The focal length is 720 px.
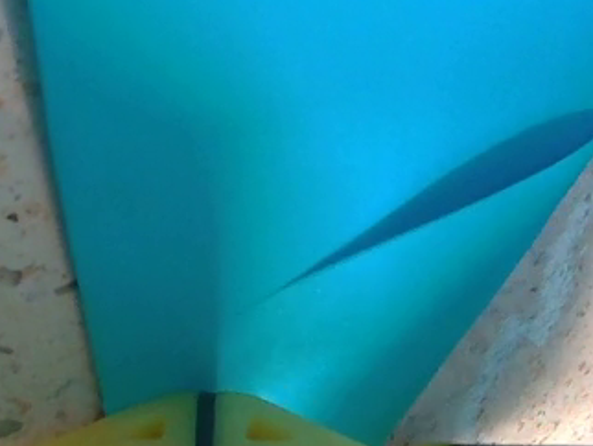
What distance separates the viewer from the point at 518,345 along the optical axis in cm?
15.9

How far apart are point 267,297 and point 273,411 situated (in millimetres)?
14

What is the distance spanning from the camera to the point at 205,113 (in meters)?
0.071

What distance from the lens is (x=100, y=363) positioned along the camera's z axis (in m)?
0.078

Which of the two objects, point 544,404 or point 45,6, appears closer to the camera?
point 45,6

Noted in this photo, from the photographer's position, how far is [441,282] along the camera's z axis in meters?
0.118

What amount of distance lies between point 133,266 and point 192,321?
0.012m

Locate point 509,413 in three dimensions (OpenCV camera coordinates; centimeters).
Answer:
(4.8, 4.3, 17.5)

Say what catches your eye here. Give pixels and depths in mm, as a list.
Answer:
- paper (343,2): 76 mm

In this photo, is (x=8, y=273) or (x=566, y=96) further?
(x=566, y=96)

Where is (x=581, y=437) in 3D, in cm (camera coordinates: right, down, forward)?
(8.2, 6.2, 22.8)

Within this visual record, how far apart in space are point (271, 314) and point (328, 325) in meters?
0.012

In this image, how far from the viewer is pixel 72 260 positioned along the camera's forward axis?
0.070 metres

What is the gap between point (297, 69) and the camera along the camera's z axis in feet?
0.250

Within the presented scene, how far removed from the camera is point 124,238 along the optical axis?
72mm

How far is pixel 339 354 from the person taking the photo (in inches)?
4.23

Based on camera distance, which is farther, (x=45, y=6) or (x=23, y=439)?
(x=23, y=439)

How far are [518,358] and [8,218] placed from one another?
0.127m
